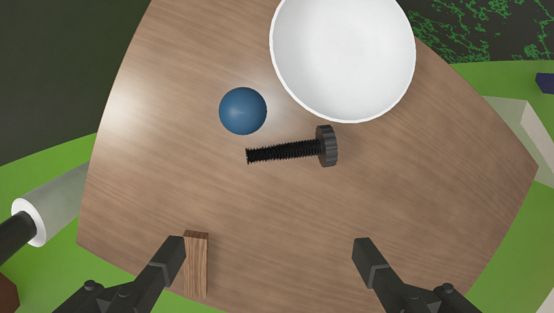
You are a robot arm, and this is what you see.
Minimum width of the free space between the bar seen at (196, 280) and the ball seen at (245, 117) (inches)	6
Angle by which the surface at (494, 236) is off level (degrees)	0
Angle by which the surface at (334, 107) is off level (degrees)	49
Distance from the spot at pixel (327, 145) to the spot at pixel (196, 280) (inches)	10
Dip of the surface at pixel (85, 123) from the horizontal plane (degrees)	90
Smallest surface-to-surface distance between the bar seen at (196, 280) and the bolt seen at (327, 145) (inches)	5
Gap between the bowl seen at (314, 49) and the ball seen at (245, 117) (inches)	1
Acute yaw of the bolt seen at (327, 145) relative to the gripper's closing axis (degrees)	8
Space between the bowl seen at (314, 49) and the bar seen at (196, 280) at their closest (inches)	8
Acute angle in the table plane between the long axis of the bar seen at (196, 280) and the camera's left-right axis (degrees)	82
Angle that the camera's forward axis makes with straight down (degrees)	15
